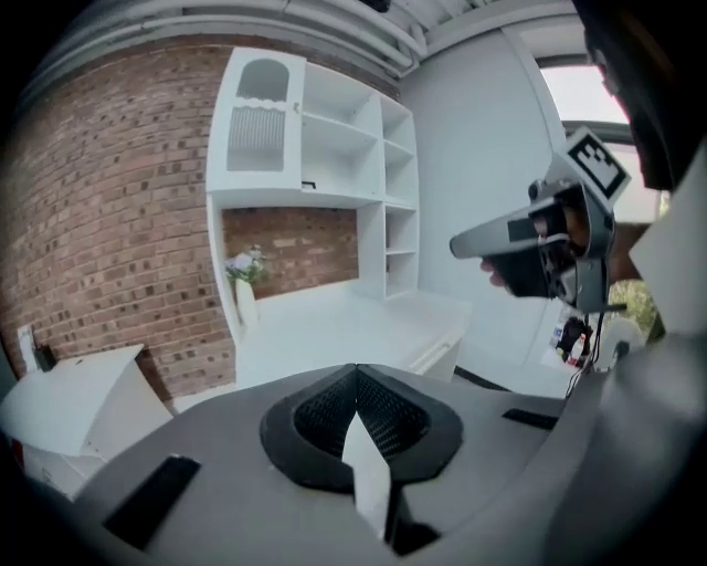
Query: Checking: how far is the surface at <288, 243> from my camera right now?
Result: 81.3 centimetres
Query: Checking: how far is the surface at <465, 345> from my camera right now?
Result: 112.3 centimetres
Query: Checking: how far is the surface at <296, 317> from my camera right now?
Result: 69.1 centimetres
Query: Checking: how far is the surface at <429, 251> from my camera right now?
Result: 124.4 centimetres
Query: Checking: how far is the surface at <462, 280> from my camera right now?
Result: 108.2 centimetres
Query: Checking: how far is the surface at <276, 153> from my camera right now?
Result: 44.5 centimetres
